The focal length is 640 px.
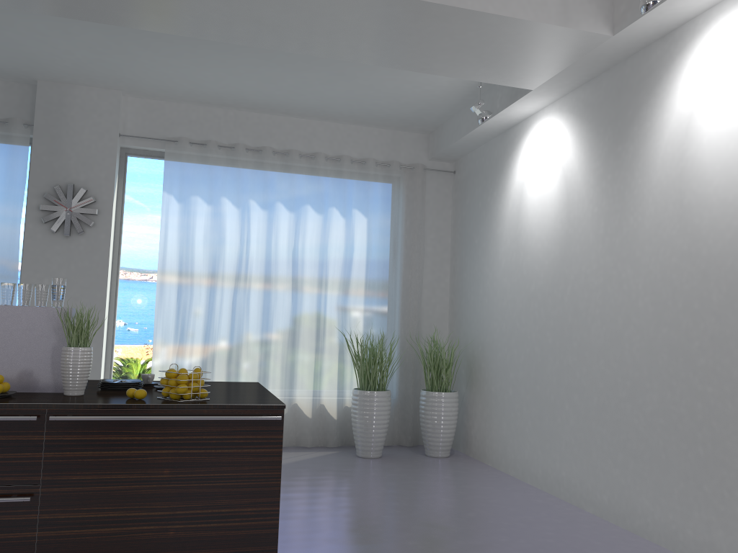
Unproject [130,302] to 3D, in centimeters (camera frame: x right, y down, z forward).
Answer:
(-241, 27, 644)

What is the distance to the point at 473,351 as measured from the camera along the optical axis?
657cm

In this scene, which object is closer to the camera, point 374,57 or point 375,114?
point 374,57

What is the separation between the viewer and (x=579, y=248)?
4.87m

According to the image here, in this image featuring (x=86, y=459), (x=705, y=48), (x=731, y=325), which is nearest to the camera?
(x=86, y=459)

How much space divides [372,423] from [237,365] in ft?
4.94

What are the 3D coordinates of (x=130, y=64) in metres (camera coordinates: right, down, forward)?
(-2.10, -1.87, 5.64)

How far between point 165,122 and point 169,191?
28.7 inches

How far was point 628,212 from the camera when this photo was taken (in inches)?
172

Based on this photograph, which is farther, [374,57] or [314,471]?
[314,471]

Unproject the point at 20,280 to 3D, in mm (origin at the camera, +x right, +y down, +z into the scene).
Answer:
(-3366, 38, 6173)

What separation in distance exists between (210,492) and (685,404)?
2.73 metres

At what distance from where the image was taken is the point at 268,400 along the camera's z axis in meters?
3.35

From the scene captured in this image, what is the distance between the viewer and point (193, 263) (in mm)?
6474

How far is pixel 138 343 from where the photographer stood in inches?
253

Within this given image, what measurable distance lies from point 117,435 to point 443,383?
390cm

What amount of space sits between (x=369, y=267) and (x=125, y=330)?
2.58 meters

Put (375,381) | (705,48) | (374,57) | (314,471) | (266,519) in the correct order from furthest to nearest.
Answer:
(375,381), (314,471), (374,57), (705,48), (266,519)

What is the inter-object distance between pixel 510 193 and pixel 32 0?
161 inches

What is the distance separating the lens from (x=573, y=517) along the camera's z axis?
4.44m

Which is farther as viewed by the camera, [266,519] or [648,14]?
[648,14]

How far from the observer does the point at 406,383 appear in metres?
6.97

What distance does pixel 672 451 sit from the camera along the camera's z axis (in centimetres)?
384
